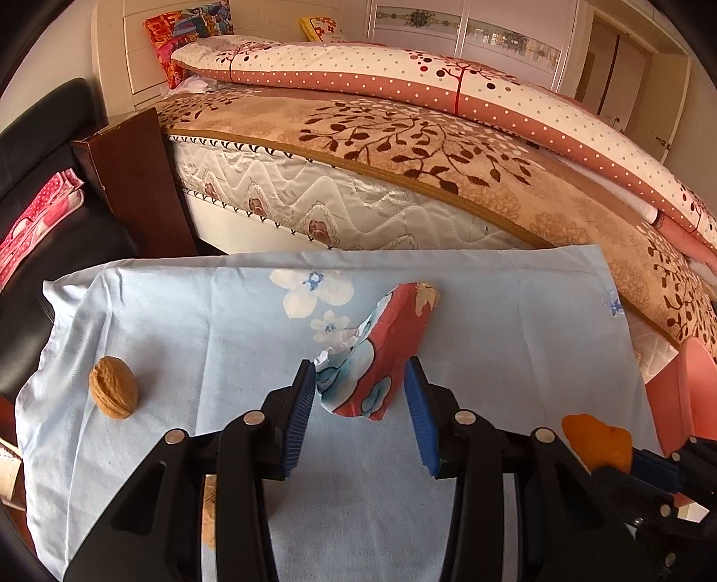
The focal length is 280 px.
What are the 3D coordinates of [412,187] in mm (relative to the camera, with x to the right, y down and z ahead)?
(65, -133, 320)

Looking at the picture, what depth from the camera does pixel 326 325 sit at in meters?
0.158

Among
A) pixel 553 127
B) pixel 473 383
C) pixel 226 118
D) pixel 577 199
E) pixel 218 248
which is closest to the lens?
pixel 473 383

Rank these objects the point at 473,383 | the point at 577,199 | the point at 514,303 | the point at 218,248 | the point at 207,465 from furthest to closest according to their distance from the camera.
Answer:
the point at 218,248, the point at 577,199, the point at 514,303, the point at 473,383, the point at 207,465

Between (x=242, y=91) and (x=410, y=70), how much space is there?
1.430 ft

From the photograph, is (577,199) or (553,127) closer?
(577,199)

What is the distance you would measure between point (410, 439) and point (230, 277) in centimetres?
13.6

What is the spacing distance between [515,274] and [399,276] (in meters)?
0.095

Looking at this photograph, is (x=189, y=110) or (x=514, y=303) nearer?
(x=514, y=303)

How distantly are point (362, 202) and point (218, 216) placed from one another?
0.412 metres

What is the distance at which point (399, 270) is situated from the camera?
0.172 metres

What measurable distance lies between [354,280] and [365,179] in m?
0.254

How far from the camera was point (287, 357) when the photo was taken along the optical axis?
5.69 inches

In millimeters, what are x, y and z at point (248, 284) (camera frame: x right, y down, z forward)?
(-65, -6, 154)

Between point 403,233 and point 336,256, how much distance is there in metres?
0.233

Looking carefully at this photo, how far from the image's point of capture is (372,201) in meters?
0.380

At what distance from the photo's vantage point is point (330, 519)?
9.6 cm

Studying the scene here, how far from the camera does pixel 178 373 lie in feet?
0.426

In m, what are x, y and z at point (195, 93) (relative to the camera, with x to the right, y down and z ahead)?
(-0.526, -0.647, 0.587)

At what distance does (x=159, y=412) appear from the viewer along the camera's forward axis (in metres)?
0.113

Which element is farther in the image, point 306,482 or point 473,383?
point 473,383

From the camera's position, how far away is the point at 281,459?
0.214 ft

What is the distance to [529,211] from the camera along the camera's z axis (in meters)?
0.275
